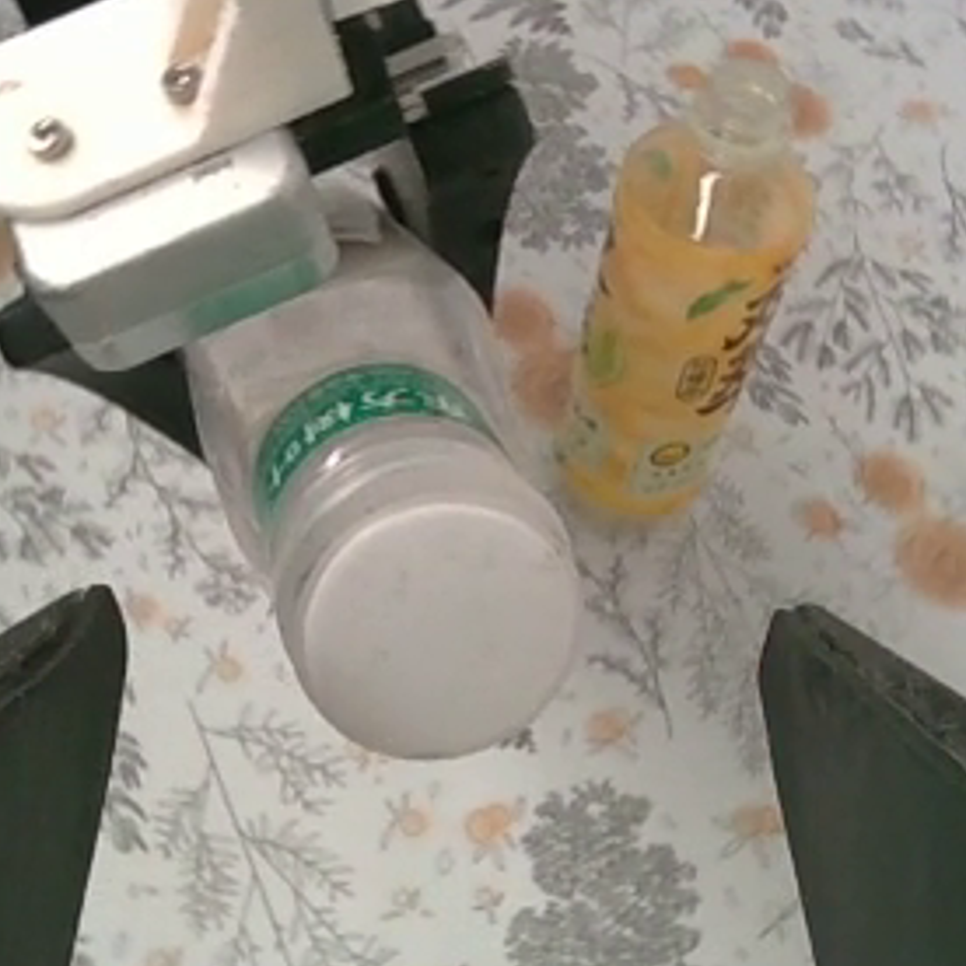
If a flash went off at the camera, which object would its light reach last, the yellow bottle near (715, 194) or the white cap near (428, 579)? the yellow bottle
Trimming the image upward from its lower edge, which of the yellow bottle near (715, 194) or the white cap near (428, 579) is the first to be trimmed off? the white cap
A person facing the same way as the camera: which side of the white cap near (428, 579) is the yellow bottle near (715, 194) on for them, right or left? right
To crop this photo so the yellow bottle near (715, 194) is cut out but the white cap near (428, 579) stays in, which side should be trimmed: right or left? right
